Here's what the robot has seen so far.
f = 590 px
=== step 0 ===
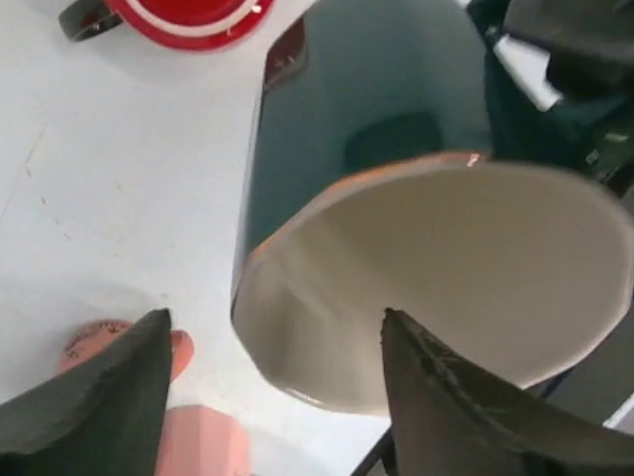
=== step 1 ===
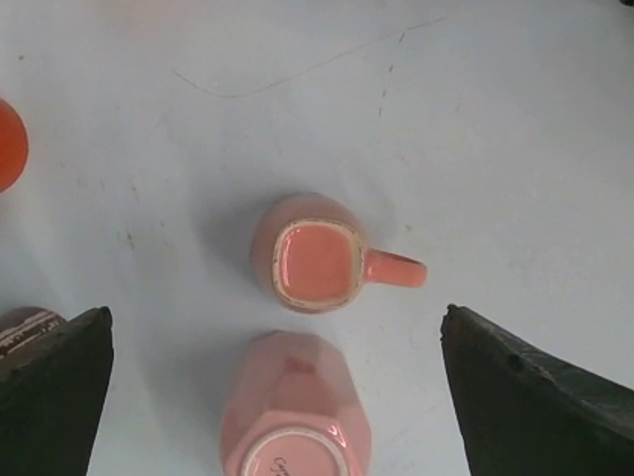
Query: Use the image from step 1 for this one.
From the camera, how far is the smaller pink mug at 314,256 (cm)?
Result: Approximately 27.6 centimetres.
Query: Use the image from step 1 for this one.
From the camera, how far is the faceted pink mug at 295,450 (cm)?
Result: Approximately 25.7 centimetres.
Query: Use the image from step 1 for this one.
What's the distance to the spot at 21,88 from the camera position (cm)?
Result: Approximately 34.9 centimetres.
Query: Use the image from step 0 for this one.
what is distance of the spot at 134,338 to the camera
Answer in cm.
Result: Approximately 11.8 centimetres.
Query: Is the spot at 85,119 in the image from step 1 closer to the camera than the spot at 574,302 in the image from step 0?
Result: No.
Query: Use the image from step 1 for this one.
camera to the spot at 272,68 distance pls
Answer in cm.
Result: Approximately 35.7 centimetres.
